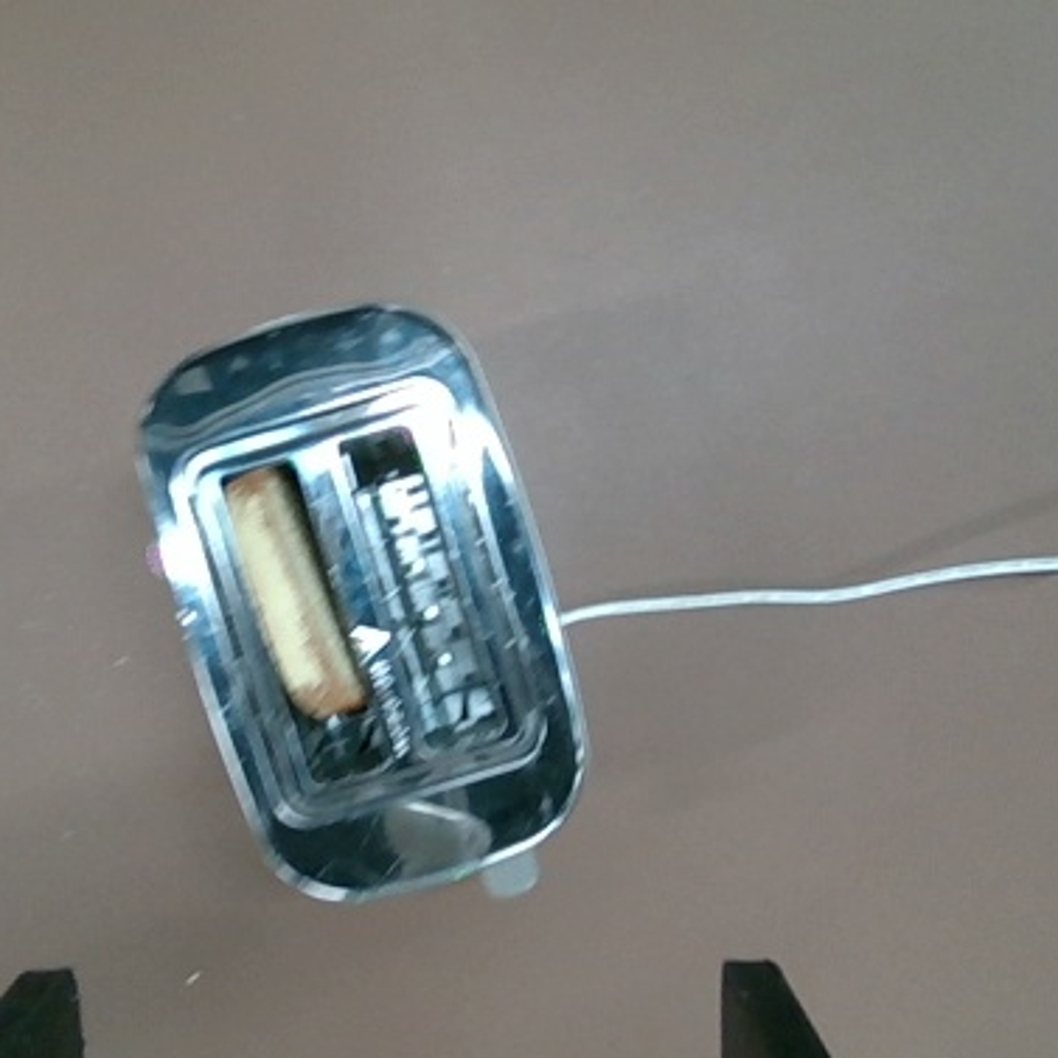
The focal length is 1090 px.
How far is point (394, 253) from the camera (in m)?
0.625
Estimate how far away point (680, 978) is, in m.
0.651
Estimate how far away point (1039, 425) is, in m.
0.637
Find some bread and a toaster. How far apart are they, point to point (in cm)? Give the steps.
Bread: pixel (293, 593), depth ≈ 46.1 cm
Toaster: pixel (366, 599), depth ≈ 46.0 cm
Offset across the image ≈ 3.1 cm
Depth offset = 46.1 - 46.0 = 0.1 cm
Total distance = √(offset across the image² + depth offset²) = √(3.1² + 0.1²) = 3.1 cm
